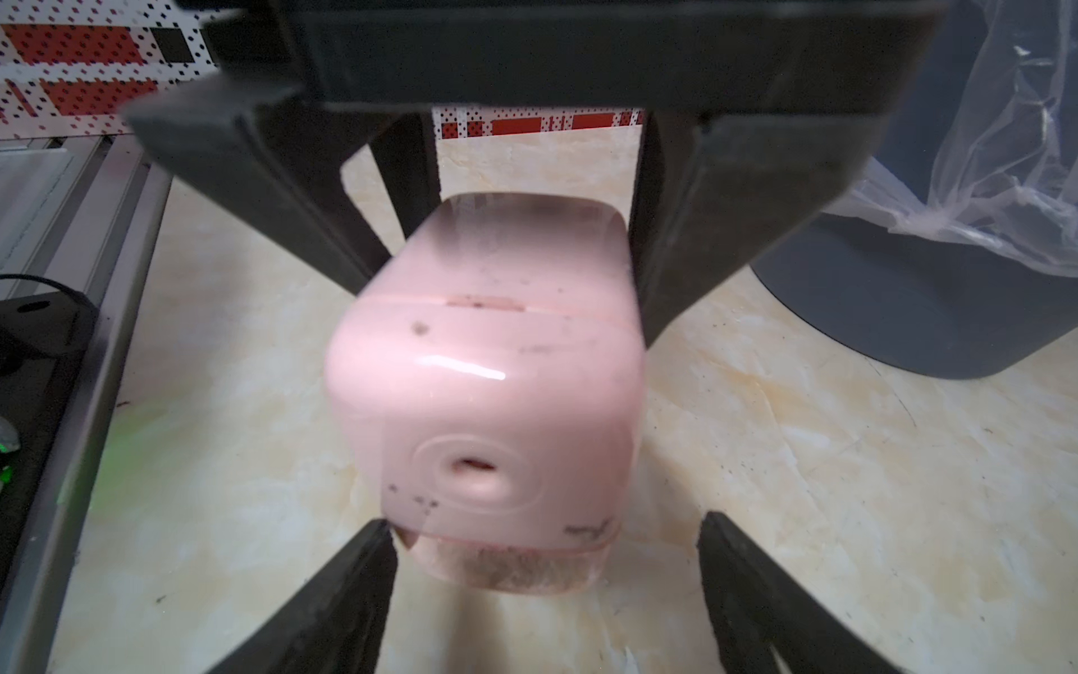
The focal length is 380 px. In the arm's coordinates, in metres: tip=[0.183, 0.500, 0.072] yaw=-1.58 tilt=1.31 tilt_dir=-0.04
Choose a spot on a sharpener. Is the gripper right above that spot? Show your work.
Sharpener: pixel (490, 379)
Going straight down, the gripper lands at: (545, 547)
Error right in the image ≈ -0.014 m
Error up in the image ≈ -0.001 m
Image right, in the arm's axes = (cos(yaw), sin(yaw)) = (cos(-1.58), sin(-1.58)) = (-0.009, -1.000)
Image up, in the arm's axes = (-sin(yaw), cos(yaw)) = (1.000, -0.009)
Move = error right × image right + error up × image up = -0.014 × (-0.009, -1.000) + (-0.001) × (1.000, -0.009) = (-0.001, 0.014) m
New position = tip + move = (0.183, 0.500) + (-0.001, 0.014) = (0.182, 0.514) m
Length of the move = √((-0.001)² + 0.014²) = 0.014 m
Lined up (within 0.02 m)? 0.014 < 0.02, so yes
